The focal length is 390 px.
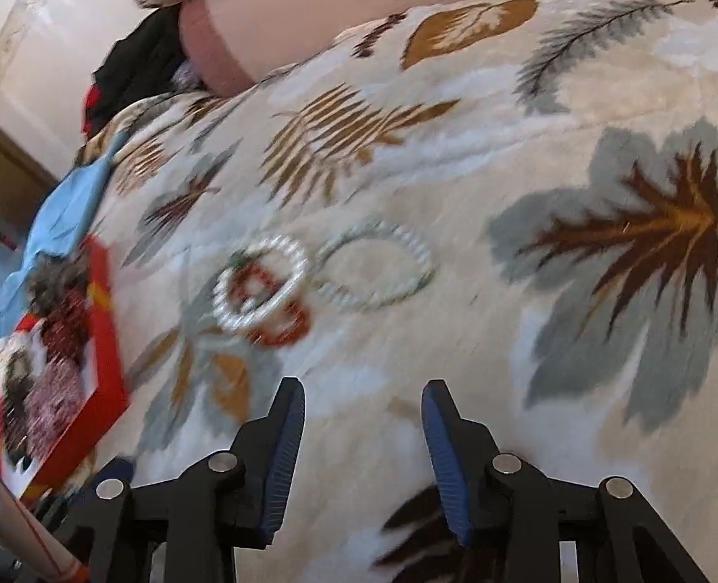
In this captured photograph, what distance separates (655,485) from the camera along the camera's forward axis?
8.6 centimetres

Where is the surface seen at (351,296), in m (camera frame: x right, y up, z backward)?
(-0.004, -0.003, -0.190)

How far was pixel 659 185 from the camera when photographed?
136mm

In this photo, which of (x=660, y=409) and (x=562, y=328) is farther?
(x=562, y=328)

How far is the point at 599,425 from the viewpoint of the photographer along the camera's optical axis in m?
0.107

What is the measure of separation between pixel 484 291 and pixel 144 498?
0.142 meters

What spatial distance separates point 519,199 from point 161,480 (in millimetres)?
243

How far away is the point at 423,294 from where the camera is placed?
0.171 metres

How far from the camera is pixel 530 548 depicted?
5.2cm

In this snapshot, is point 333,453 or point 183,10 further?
point 183,10

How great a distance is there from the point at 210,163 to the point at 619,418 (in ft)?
1.295

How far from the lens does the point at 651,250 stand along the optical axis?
0.127 m

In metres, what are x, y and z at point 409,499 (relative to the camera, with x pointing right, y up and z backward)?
(0.018, -0.076, -0.126)

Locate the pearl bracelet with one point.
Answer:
(261,289)

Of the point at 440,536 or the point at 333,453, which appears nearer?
the point at 440,536

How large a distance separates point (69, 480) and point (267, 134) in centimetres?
35.0

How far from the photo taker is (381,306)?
17.8 cm

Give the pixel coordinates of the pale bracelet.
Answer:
(379, 264)

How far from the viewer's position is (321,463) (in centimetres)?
15.0
